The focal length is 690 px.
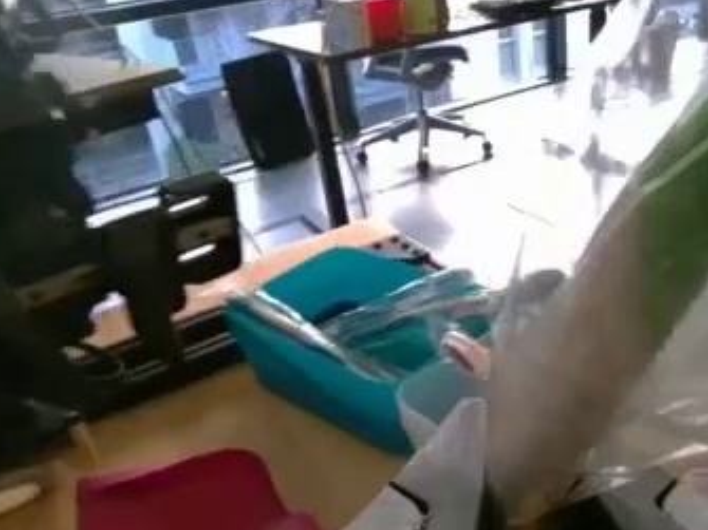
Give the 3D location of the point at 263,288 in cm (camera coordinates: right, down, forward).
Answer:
(-6.9, 1.9, 55.0)

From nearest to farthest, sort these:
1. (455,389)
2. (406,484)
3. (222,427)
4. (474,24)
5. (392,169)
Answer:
(406,484), (455,389), (222,427), (474,24), (392,169)

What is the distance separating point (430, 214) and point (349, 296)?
7.697 ft

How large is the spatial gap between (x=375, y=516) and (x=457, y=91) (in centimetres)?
405.9

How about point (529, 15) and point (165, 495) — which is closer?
point (165, 495)

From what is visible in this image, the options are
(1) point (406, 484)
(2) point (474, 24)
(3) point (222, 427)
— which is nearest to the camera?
(1) point (406, 484)

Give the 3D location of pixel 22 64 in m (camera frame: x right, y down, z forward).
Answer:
(-0.137, -0.083, 0.313)

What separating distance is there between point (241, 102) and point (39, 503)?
3.059 m

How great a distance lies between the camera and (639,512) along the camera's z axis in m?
0.063

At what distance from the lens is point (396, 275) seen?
0.552 metres

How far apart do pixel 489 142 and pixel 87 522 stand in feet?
10.905

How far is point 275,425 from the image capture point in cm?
49.6

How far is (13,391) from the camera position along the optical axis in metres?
0.303

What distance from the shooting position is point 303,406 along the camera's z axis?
1.650ft

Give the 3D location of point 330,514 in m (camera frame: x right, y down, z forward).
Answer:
(-0.013, 0.150, 0.410)

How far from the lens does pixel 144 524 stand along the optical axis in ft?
1.280

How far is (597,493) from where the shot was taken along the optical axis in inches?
2.71

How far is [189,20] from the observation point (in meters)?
3.365

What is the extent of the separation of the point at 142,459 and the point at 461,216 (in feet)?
8.003

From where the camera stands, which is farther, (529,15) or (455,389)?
(529,15)

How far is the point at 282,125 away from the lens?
3440 millimetres

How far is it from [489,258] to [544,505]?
245.9cm
